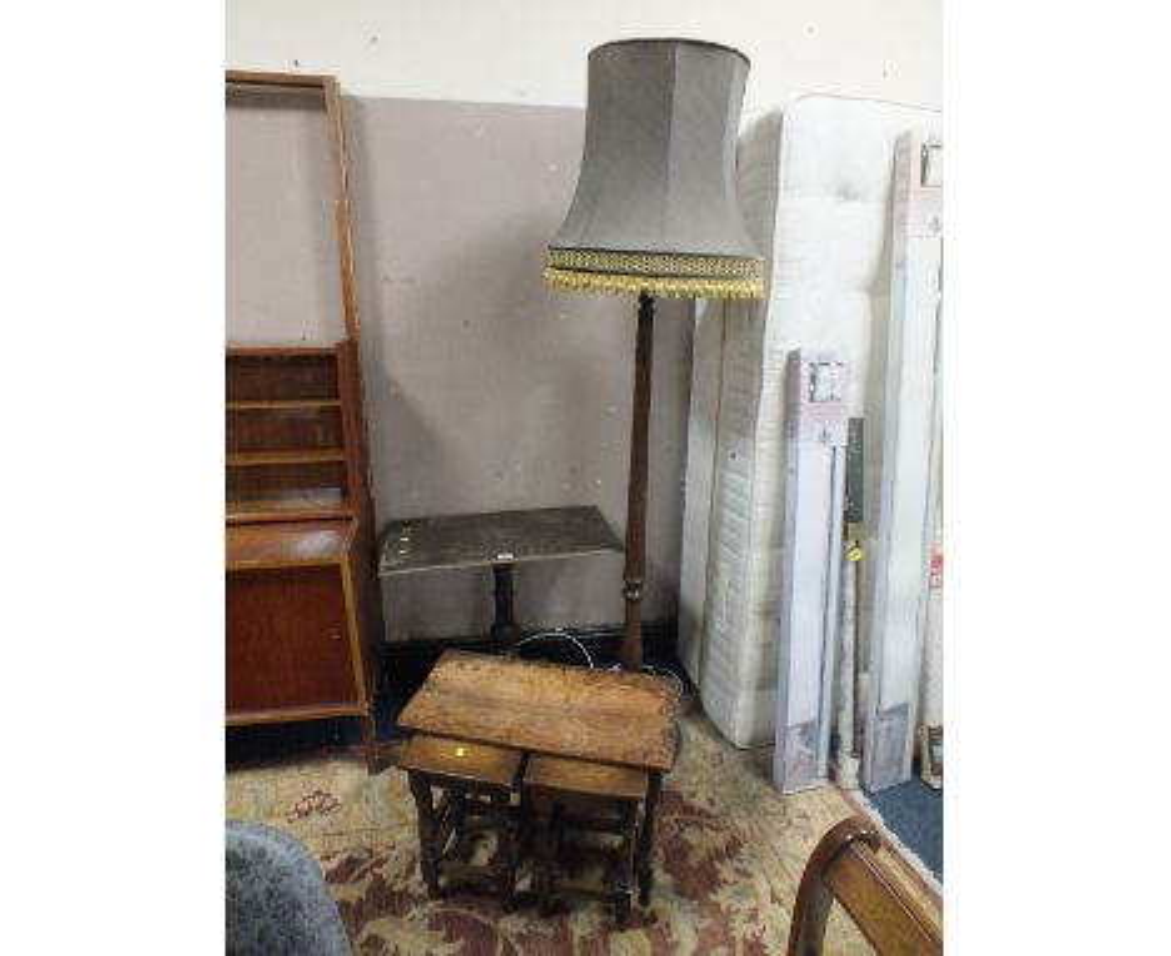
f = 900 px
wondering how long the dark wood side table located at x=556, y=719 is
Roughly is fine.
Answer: 0.6 m
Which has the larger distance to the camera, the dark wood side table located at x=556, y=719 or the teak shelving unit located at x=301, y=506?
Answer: the teak shelving unit
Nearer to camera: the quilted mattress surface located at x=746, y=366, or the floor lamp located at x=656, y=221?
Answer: the floor lamp
